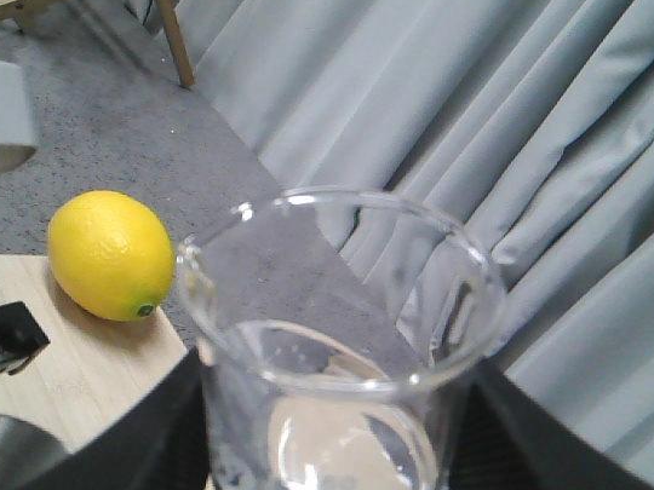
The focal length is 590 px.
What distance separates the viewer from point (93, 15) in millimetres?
852

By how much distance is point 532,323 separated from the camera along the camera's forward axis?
1.890 ft

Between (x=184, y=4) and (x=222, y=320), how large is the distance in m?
0.905

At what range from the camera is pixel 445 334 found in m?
0.108

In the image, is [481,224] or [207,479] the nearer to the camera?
[207,479]

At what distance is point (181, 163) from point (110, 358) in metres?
0.344

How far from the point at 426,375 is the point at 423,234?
2.7 centimetres

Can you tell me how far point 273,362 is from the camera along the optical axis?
143 mm

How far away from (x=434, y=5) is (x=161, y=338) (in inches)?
18.89

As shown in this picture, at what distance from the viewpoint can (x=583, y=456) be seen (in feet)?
0.256

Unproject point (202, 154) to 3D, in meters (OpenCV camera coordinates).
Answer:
(-0.146, -0.107, 0.700)

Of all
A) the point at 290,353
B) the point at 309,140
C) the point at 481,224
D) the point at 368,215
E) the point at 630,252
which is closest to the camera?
the point at 368,215

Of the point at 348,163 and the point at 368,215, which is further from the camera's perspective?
the point at 348,163

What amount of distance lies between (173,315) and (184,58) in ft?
1.602

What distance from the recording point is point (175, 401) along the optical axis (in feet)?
0.301

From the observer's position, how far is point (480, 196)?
0.629 meters

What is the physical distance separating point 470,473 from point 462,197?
0.547m

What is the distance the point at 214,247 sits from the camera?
0.100m

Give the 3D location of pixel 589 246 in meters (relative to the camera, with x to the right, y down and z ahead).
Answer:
(0.238, 0.001, 0.536)

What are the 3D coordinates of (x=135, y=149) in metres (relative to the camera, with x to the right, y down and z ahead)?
(-0.194, -0.097, 0.603)

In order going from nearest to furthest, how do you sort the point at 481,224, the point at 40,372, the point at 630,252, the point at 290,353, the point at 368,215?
the point at 368,215 → the point at 290,353 → the point at 40,372 → the point at 630,252 → the point at 481,224

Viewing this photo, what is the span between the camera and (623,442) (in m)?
0.553
